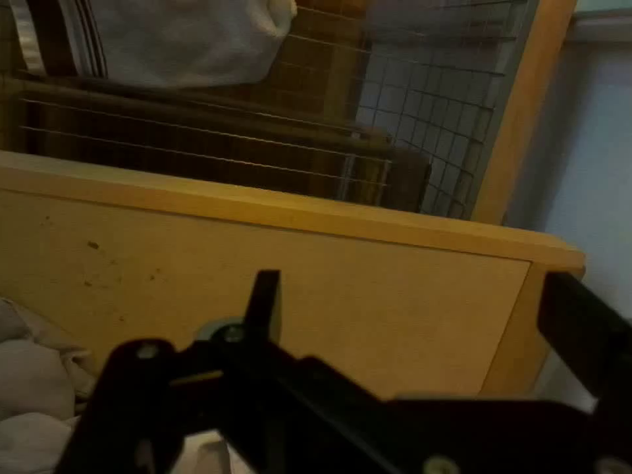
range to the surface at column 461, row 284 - 379 mm.
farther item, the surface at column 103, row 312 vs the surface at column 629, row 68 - The surface at column 629, row 68.
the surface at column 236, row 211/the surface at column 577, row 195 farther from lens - The surface at column 577, row 195.
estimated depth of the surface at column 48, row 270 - 331 mm.
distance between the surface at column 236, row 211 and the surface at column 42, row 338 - 160 mm.
